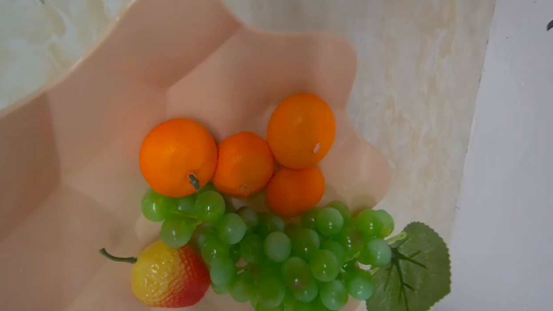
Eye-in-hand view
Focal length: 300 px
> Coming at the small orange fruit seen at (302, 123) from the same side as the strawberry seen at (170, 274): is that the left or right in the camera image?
left
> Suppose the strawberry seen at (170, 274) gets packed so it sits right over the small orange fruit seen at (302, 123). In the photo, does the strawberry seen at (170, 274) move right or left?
right
